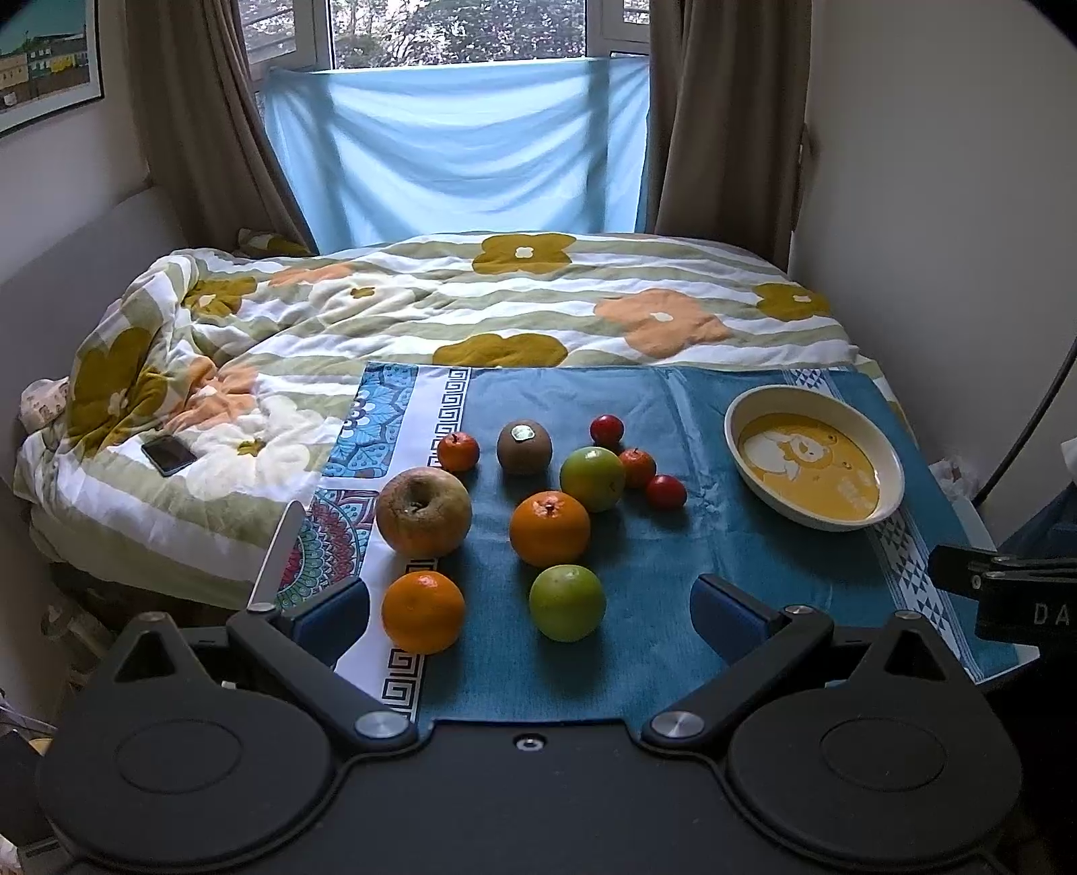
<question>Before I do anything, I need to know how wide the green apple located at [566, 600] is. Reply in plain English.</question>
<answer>Approximately 0.052 metres.</answer>
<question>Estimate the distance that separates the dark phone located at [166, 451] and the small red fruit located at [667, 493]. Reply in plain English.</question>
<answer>~0.883 metres</answer>
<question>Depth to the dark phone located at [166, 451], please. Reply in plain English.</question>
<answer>Around 0.773 metres.</answer>
